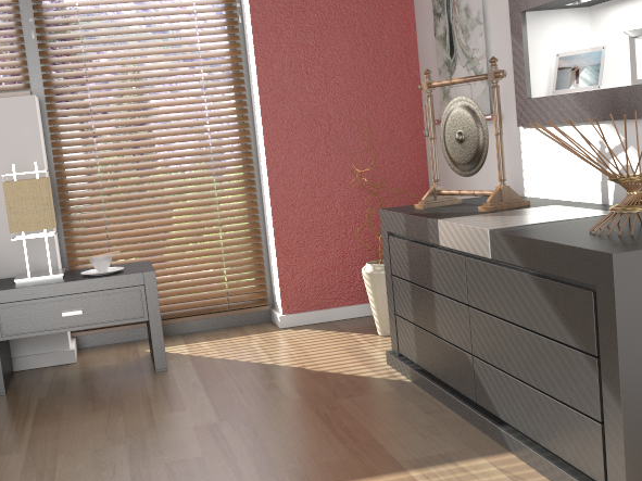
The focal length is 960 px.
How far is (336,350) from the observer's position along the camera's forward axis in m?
4.06

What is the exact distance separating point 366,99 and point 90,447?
7.53 ft

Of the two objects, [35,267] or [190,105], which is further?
[190,105]

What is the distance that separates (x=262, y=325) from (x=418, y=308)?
157 centimetres

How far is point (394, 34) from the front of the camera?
15.3ft

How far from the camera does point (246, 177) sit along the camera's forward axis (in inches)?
186

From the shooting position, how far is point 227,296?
4.77 metres

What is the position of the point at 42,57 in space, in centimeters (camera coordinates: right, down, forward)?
(-129, -85, 449)

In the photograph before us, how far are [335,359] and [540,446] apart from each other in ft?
4.85

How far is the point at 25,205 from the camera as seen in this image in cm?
394

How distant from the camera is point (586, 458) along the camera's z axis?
224 cm

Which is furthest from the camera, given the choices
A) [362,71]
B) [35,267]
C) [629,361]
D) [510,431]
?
[362,71]

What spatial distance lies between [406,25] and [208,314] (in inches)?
66.9

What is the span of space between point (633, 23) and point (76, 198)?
2592 millimetres

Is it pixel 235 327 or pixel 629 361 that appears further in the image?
pixel 235 327

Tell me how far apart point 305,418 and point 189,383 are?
0.76 metres

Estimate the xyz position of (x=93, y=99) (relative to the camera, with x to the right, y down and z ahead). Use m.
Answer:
(-1.08, -0.67, 4.59)

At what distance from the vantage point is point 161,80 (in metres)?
4.60

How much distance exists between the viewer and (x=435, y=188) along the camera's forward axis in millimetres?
3510

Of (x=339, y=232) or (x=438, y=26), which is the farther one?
(x=339, y=232)

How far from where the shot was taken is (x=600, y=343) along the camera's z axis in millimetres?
2107

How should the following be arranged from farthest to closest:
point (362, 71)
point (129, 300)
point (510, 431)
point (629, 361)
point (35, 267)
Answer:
point (362, 71) → point (35, 267) → point (129, 300) → point (510, 431) → point (629, 361)

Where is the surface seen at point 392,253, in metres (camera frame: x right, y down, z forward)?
(0.26, 0.05, 3.55)
